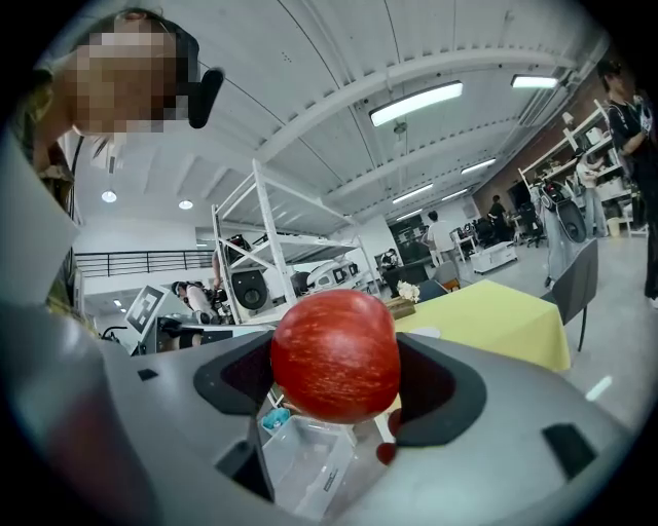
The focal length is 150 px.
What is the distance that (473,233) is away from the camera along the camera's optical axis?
12.812 feet

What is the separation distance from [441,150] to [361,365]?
396.7 centimetres

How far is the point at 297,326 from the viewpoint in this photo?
2.72 inches

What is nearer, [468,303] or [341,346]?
[341,346]

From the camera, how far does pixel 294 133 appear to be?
1426mm

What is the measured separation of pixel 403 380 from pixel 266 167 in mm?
2362

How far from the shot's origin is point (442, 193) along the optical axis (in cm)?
434.7

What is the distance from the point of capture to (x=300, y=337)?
0.065 meters

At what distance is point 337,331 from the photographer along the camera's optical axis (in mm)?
63

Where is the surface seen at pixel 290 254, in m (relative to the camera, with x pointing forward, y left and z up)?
(1.373, 0.388, 0.028)

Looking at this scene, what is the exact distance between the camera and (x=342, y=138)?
1955mm

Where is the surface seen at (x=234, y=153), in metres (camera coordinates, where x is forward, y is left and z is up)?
(1.340, 1.073, 1.133)

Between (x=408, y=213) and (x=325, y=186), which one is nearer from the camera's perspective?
(x=325, y=186)

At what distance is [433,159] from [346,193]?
2.343 m

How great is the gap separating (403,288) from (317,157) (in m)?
2.329

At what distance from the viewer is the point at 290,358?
6.3 centimetres

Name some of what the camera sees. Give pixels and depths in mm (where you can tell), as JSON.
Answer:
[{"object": "plate", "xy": [424, 333]}, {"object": "apple", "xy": [335, 353], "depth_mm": 58}]

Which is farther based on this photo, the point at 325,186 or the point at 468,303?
the point at 325,186
